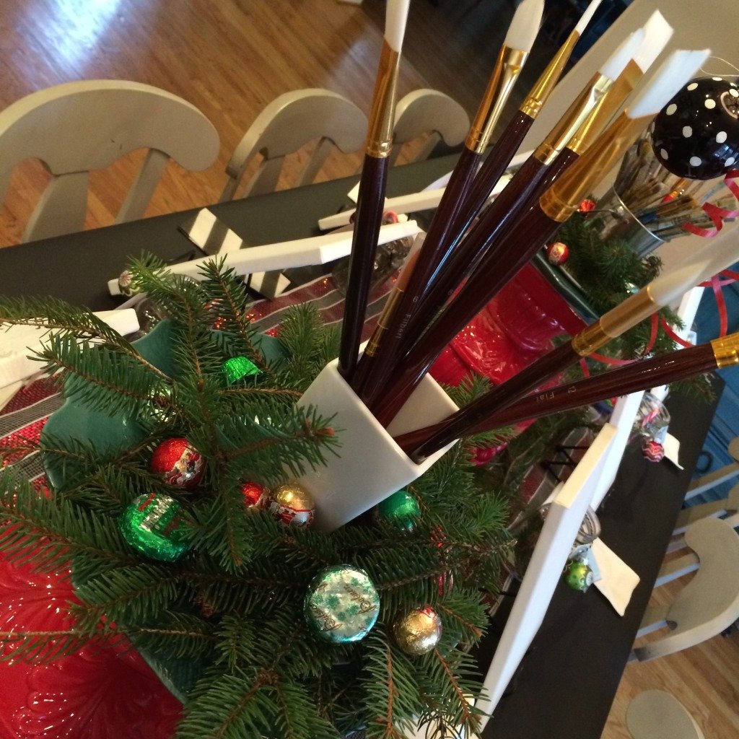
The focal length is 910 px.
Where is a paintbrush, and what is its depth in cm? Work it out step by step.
Position in the image: (535, 227)
Edge pixels: (372, 410), (703, 50)
Apparent size = √((703 − 372)² + (410 − 50)²) = 489 px
Physical size ≈ 20.0 cm
Distance = focal length × physical size ÷ apparent size = 910 × 20.0 ÷ 489 = 37.2 cm
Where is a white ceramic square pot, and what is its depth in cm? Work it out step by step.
Position in the image: (366, 447)
Edge pixels: (314, 527), (426, 376)
Apparent size = √((426 − 314)² + (527 − 376)²) = 188 px
Physical size ≈ 9.5 cm
Distance = focal length × physical size ÷ apparent size = 910 × 9.5 ÷ 188 = 46.0 cm
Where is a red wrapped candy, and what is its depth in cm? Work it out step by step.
Position in the image: (178, 462)
Edge pixels: (156, 447), (200, 479)
Apparent size = √((200 − 156)² + (479 − 447)²) = 54 px
Physical size ≈ 2.8 cm
Distance = focal length × physical size ÷ apparent size = 910 × 2.8 ÷ 54 = 47.2 cm
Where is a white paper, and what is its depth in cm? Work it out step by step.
Position in the image: (613, 576)
Edge pixels: (597, 539), (625, 612)
Apparent size = √((625 − 597)² + (612 − 539)²) = 78 px
Physical size ≈ 8.7 cm
Distance = focal length × physical size ÷ apparent size = 910 × 8.7 ÷ 78 = 101.5 cm
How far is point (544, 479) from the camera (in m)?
0.922
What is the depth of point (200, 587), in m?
0.473
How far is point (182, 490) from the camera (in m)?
0.493
